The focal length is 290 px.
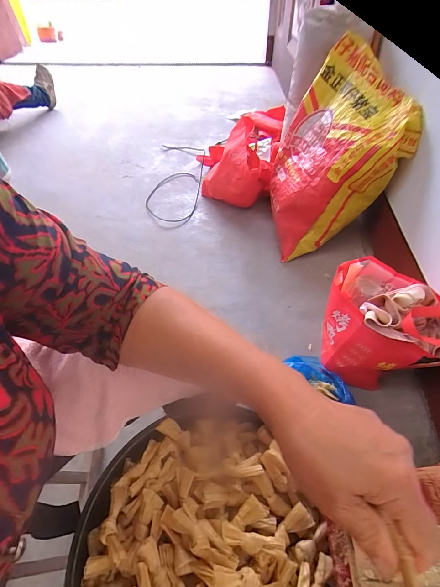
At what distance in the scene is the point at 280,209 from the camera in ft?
3.417

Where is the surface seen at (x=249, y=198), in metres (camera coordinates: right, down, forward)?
(0.118, -0.375, 1.179)

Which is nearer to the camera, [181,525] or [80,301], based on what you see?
[80,301]

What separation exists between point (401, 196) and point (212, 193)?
0.708m

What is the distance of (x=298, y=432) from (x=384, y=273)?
2.179 ft

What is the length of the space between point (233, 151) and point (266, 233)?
1.086ft

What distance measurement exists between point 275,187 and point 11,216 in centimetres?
103.6

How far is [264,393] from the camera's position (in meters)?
0.211

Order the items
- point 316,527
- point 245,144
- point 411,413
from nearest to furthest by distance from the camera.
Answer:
point 316,527 < point 411,413 < point 245,144

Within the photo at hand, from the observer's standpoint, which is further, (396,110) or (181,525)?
(396,110)

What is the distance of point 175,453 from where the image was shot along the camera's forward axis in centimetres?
37.9

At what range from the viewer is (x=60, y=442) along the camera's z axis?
0.330m

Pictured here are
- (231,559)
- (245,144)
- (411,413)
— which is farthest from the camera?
(245,144)

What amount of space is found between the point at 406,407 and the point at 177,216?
1027 millimetres

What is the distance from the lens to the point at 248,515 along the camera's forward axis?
0.318 m

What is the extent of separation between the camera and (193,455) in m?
0.369

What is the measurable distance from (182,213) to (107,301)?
41.64 inches

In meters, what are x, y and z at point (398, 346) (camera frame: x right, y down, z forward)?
(0.384, 0.115, 0.621)

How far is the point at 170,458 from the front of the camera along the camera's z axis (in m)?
0.375

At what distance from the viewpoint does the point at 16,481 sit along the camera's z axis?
183 mm

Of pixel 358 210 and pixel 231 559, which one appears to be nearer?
pixel 231 559

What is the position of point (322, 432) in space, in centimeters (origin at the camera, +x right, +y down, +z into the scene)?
(6.6, 9.0, 18.6)

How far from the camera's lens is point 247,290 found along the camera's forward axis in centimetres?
98.9
